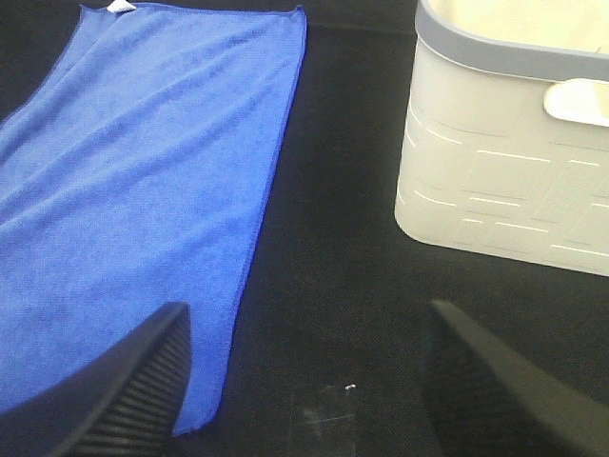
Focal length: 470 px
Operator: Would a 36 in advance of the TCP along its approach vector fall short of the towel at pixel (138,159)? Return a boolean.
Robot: False
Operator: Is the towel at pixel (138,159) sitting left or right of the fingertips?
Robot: Left
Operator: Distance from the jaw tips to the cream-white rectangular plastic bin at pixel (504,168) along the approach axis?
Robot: About 8.5 in
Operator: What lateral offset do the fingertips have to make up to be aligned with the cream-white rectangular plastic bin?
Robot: Right 5.6 in
